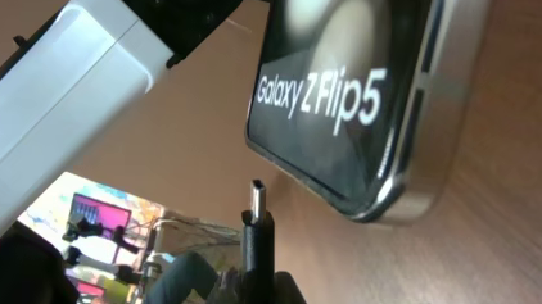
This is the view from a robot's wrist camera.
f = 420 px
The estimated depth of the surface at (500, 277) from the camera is 32 centimetres.
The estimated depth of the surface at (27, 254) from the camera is 29 centimetres.
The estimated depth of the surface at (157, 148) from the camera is 82 centimetres.
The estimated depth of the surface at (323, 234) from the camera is 60 centimetres.
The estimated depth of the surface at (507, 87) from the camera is 37 centimetres.
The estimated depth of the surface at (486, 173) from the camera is 36 centimetres.
